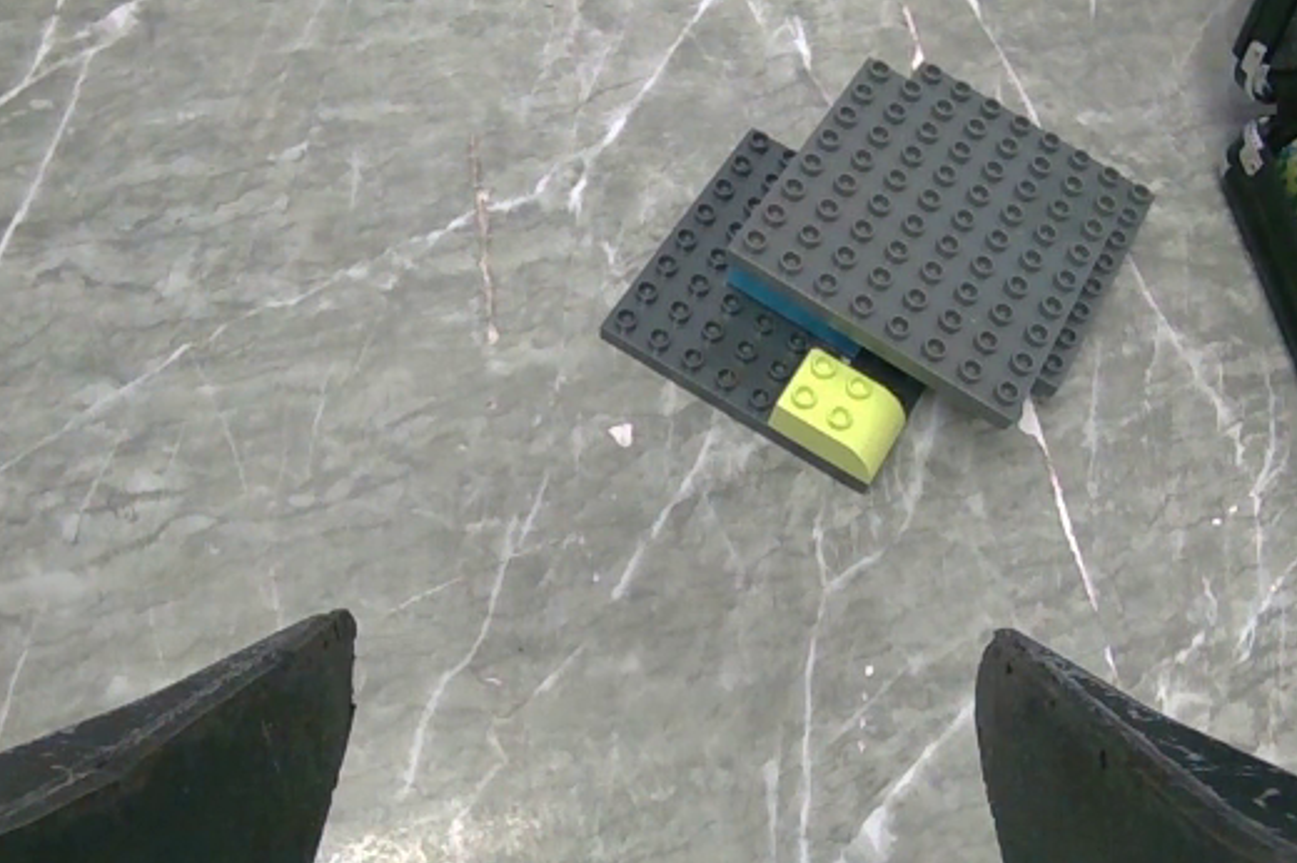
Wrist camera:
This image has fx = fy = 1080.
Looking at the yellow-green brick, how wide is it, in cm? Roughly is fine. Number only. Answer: 5
